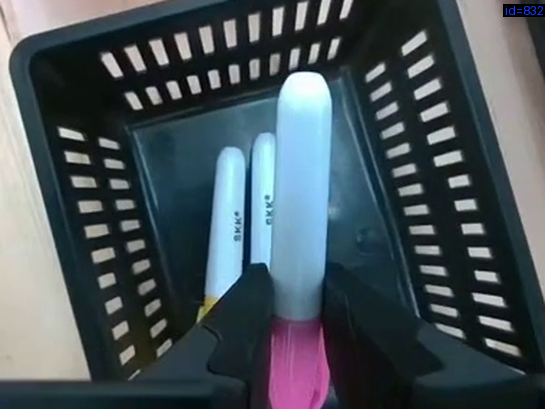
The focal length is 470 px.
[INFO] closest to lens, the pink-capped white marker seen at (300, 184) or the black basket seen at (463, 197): the pink-capped white marker
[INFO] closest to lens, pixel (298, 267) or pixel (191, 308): pixel (298, 267)
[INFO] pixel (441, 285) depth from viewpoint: 15.5 centimetres
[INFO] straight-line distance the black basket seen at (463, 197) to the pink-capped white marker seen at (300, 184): 6.5 centimetres
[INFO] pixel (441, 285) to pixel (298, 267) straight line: 7.9 centimetres
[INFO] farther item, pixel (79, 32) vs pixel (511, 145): pixel (511, 145)
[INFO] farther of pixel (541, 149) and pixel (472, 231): pixel (541, 149)
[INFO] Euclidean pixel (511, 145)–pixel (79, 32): 15.2 centimetres
